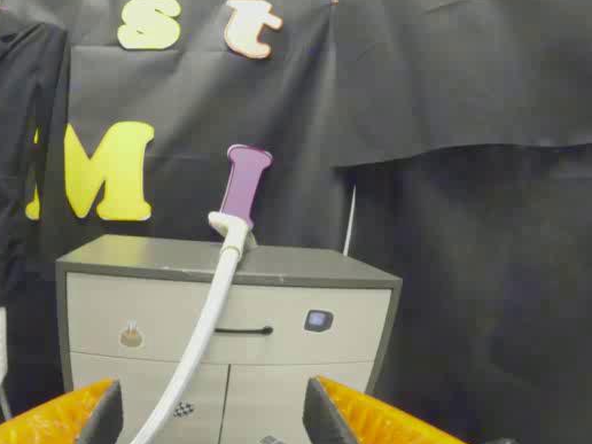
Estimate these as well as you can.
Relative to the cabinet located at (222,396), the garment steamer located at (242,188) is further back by 57.3 centimetres.
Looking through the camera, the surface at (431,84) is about 71.2 centimetres away.
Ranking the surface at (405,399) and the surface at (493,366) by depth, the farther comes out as the surface at (405,399).
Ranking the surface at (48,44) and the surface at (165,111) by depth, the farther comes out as the surface at (165,111).
